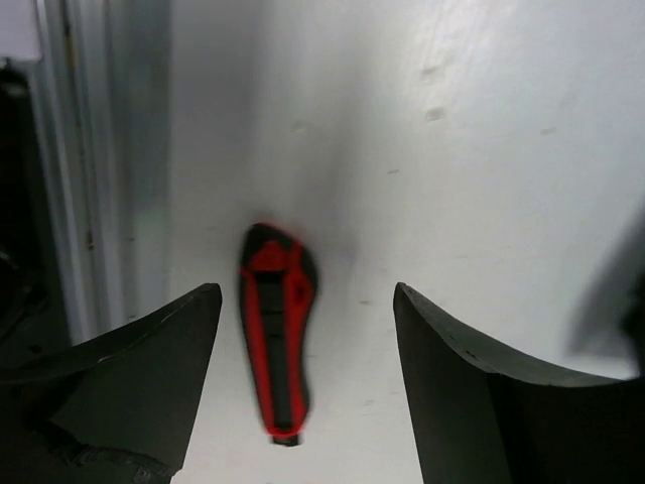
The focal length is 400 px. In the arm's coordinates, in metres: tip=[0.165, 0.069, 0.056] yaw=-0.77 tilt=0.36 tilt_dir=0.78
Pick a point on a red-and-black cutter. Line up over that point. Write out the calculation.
Red-and-black cutter: at (278, 279)
Where the gripper would land: (309, 230)
Offset right in the picture ≈ -0.014 m
Offset up in the picture ≈ -0.018 m
Picture right, in the arm's axes = (cos(yaw), sin(yaw)) = (cos(-0.77), sin(-0.77)) = (0.718, -0.696)
Picture up, in the arm's axes = (-sin(yaw), cos(yaw)) = (0.696, 0.718)
Move = offset right · picture right + offset up · picture up = -0.014 · (0.718, -0.696) + (-0.018) · (0.696, 0.718) = (-0.023, -0.003) m
New position = tip + move = (0.165, 0.069) + (-0.023, -0.003) = (0.142, 0.066) m
Length of the move = √((-0.023)² + (-0.003)²) = 0.023 m
Lined up to begin with (within 0.02 m)? 0.023 ≥ 0.02, so no
